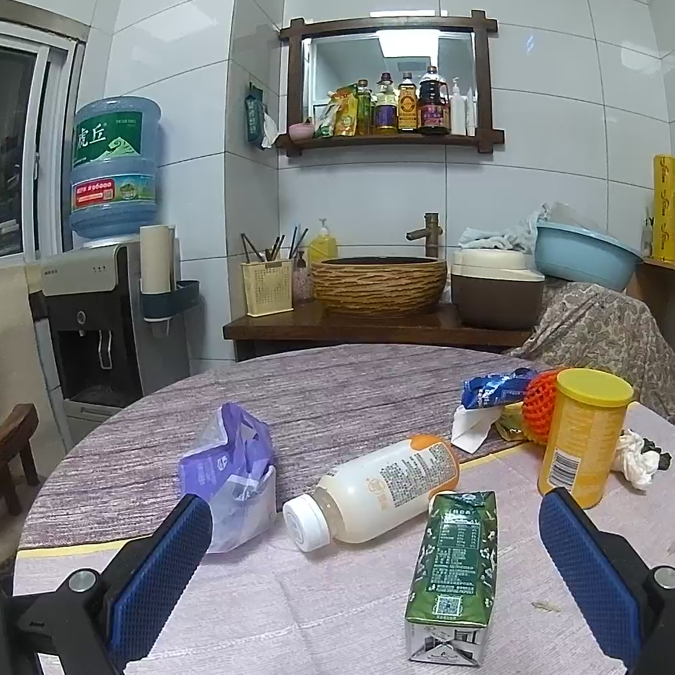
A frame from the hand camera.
[request] For someone facing the camera, would it be right to tell them the white plastic bottle seen at (374, 494) is on their right compared to the yellow canister?
[reply] yes
[request] Which direction, right or left as seen in the image, should the blue wrapper be nudged to get it closer to the white plastic bottle seen at (374, 494)?
[reply] left
[request] Facing the same way as the lens, would the crumpled tissue be off to your right or left?
[reply] right
[request] If this photo were printed on clear film and viewed from the back, would the crumpled tissue be on the left or right of the blue wrapper?
[reply] left
